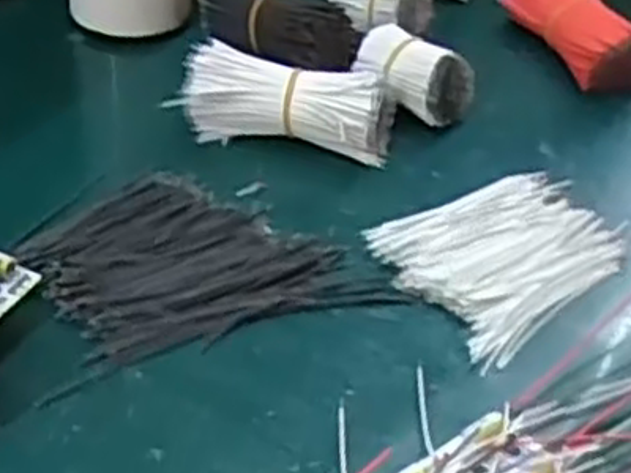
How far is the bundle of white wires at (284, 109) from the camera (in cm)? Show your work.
Edge pixels: (181, 85), (390, 131)
Real span ≈ 9.7 cm
Span in pixels = √((390 − 181)² + (131 − 85)²) = 214 px
Focal length ≈ 1070 px
Distance = focal length × real span ÷ span in pixels = 1070 × 9.7 ÷ 214 = 48.5 cm
